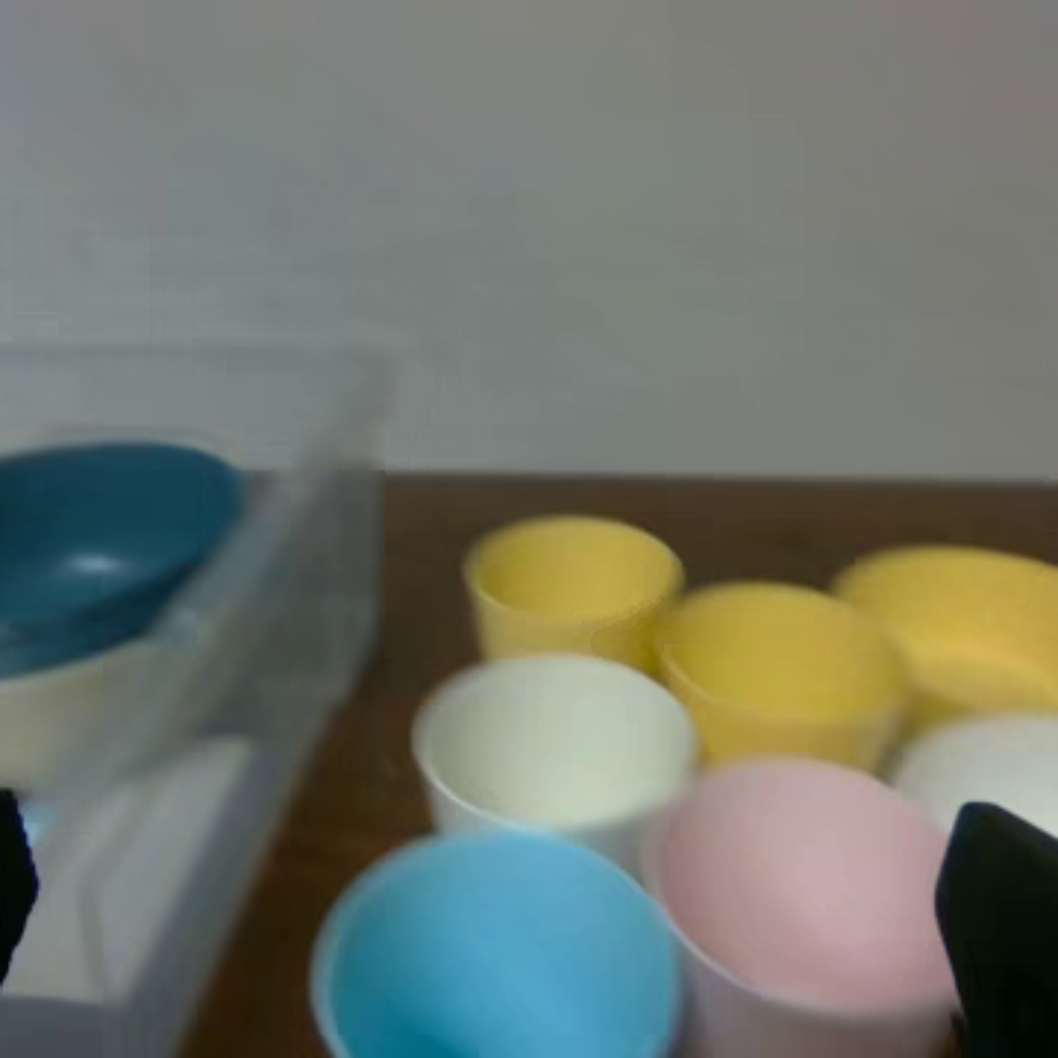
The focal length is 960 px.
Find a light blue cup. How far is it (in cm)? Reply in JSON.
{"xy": [495, 944], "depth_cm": 24.6}
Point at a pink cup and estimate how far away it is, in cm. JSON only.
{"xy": [789, 856], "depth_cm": 25.8}
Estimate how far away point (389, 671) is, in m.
0.445
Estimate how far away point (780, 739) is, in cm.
27.1
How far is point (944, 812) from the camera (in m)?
0.322
